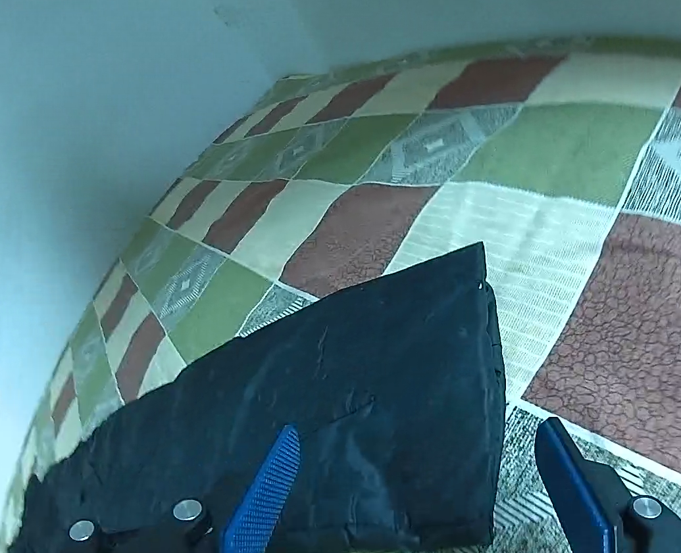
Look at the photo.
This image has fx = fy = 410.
What's the as-the-crow-flies distance from pixel column 499, row 507 to pixel column 335, row 437? Give it in millimetres.

84 millimeters

Depth estimate for pixel column 276, row 350, please. Give it in millimetres.

257 millimeters

Distance of pixel column 501, row 58 from the lens? Give it in millimetres.

372 millimeters

How much further from the lens than pixel column 335, row 437 is pixel column 542, row 104? Give it in millimetres.

94 millimeters

